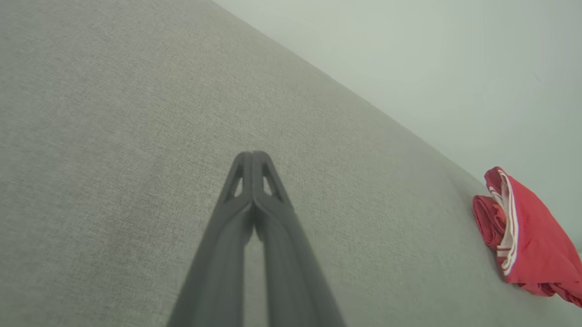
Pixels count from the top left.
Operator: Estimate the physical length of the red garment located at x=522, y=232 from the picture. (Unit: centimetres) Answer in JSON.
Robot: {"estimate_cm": 22.2}
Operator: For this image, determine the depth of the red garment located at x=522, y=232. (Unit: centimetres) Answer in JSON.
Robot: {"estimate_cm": 40.7}
